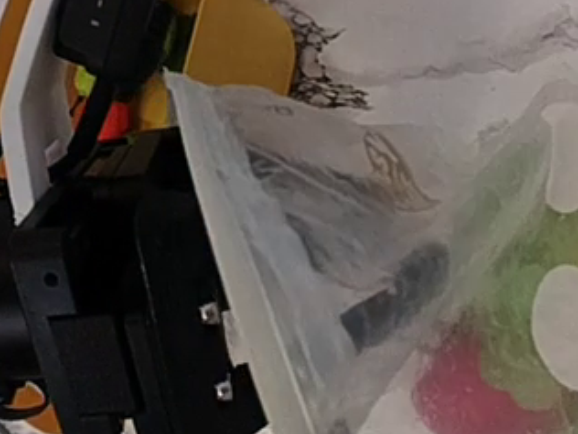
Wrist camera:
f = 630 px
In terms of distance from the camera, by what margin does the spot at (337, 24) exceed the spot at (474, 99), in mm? 55mm
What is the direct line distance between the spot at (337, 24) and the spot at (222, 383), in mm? 306mm
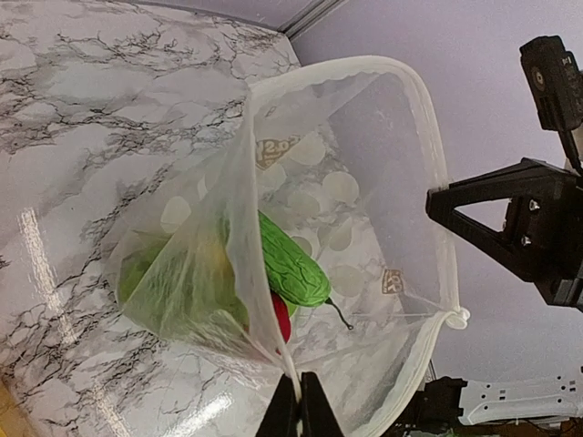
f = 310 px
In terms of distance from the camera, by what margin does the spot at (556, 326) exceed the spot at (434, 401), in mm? 58mm
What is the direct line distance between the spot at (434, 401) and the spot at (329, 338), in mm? 198mm
